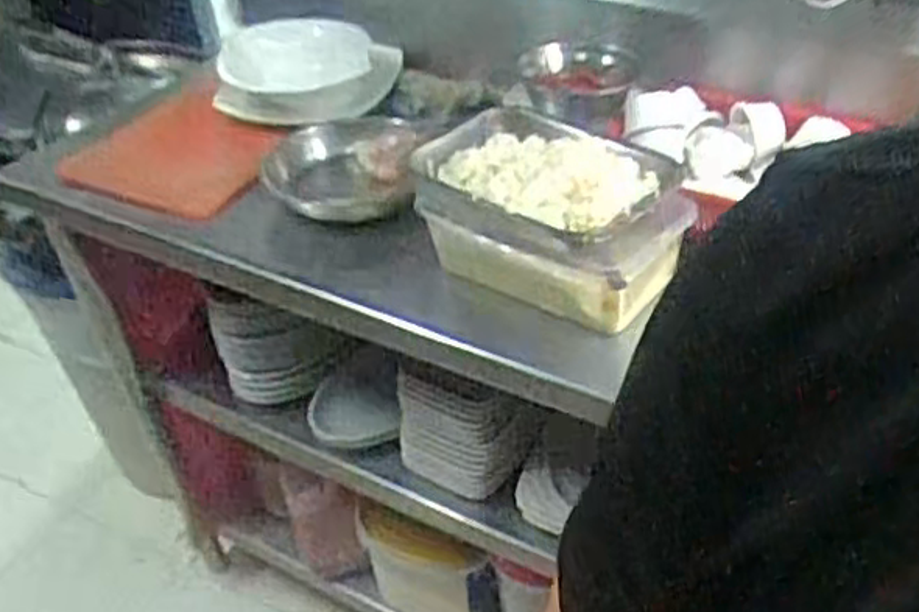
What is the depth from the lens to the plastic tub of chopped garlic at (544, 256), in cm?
101.4
